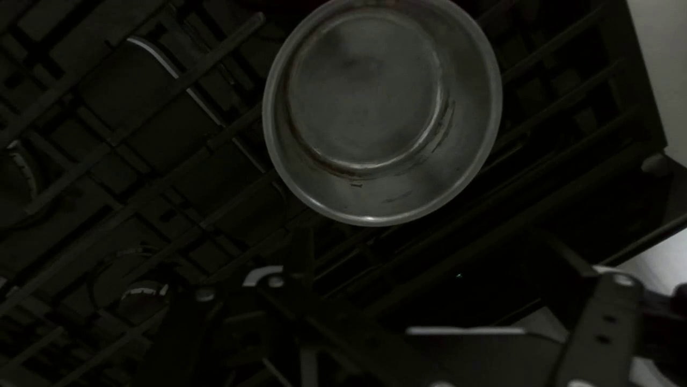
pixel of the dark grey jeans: not in this picture
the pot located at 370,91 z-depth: 32.2 cm
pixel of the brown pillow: not in view
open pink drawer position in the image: can't see any open pink drawer
